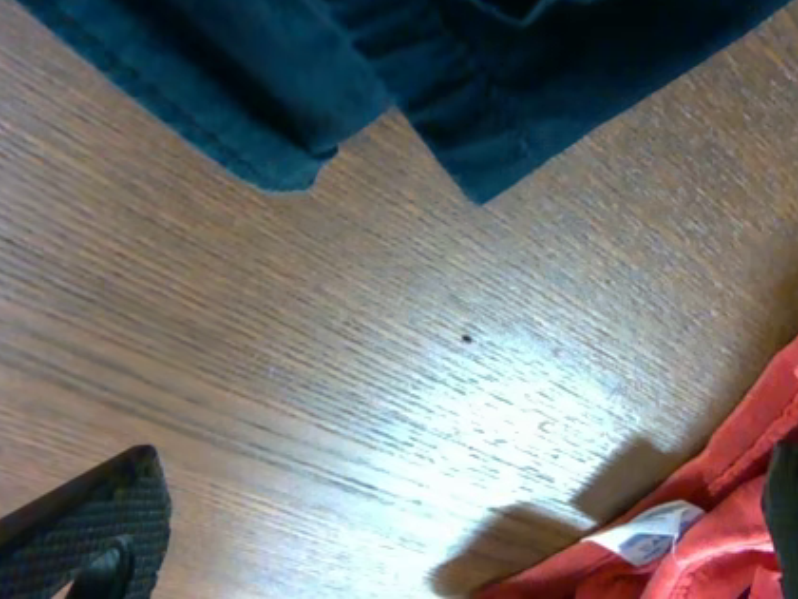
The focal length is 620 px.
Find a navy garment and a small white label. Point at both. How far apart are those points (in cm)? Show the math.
Navy garment: at (272, 21), depth ~ 9.0 cm
Small white label: at (641, 541), depth ~ 20.4 cm
Difference across the image ~ 15.4 cm
Depth difference = 20.4 - 9.0 = 11.4 cm
Straight-line distance = sqrt(difference across the image**2 + depth difference**2) = sqrt(15.4**2 + 11.4**2) = 19.2 cm
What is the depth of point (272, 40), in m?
0.091
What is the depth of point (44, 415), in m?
0.156
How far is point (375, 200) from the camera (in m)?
0.139
